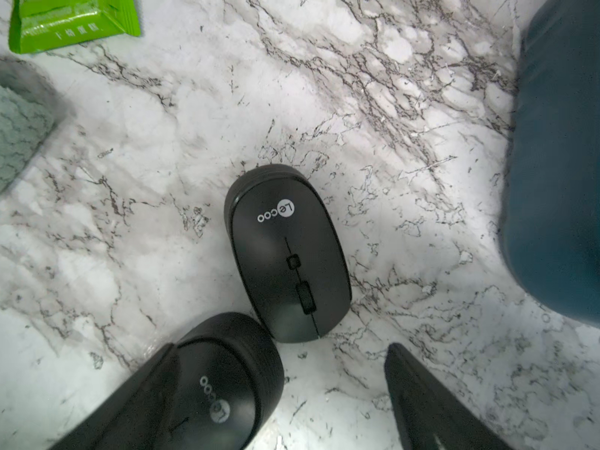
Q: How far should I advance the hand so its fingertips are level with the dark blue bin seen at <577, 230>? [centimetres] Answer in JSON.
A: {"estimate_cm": 4.3}
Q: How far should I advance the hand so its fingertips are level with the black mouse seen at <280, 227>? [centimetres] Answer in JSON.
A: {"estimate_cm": 5.9}
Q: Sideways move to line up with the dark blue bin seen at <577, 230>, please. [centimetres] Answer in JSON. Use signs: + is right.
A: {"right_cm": 13.7}
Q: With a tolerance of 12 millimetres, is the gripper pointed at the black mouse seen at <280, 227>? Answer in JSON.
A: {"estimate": false}
